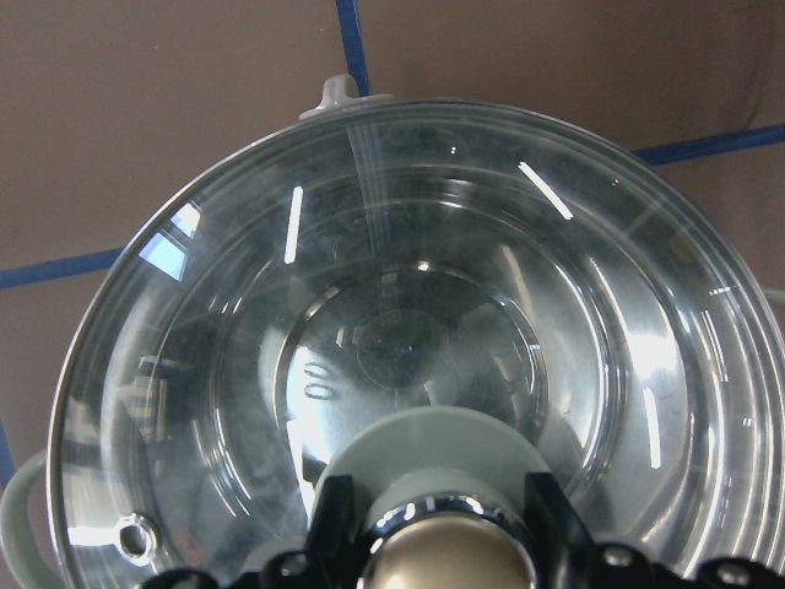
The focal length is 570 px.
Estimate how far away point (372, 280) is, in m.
0.259
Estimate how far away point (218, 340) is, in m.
0.226
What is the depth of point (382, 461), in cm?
15.4
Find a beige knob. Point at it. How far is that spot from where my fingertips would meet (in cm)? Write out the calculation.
Where the fingertips would meet: at (438, 504), depth ~ 16.0 cm
Beige knob: at (447, 558), depth ~ 12.7 cm
Ahead = object depth - fingertip depth = 12.7 - 16.0 = -3.3 cm
Right of the fingertips ~ 0.0 cm
Down from the fingertips ~ 0.0 cm
Distance = sqrt(ahead**2 + right**2 + down**2) = sqrt((-3.3)**2 + 0.0**2 + 0.0**2) = 3.3 cm
